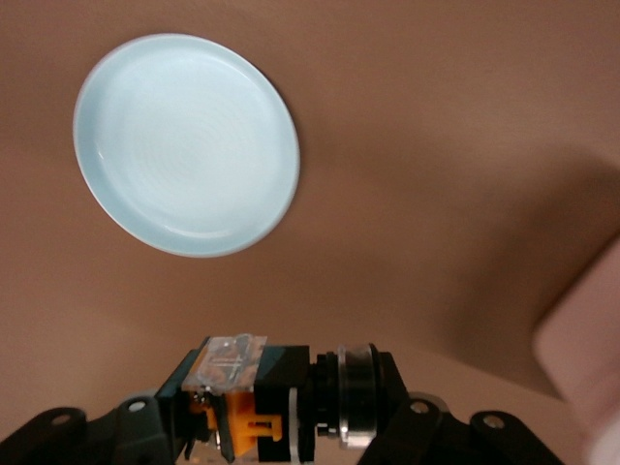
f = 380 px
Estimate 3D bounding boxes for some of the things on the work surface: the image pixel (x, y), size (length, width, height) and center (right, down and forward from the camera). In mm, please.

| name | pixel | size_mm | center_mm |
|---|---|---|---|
| light blue plate | [181, 140] | [182, 180, 18] | [-103, -66, 326] |

